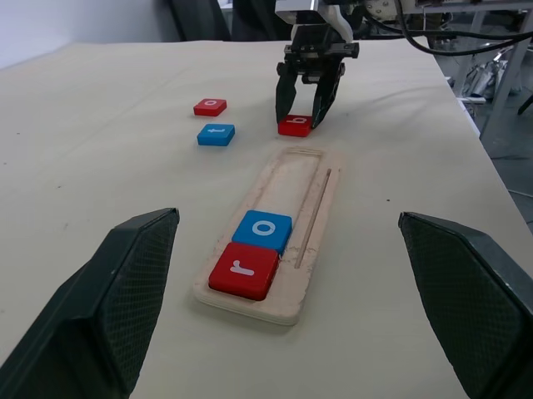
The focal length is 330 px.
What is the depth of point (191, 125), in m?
0.363
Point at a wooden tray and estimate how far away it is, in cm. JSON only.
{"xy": [296, 184], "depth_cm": 25.5}
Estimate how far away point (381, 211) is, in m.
0.224
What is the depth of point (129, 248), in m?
0.068
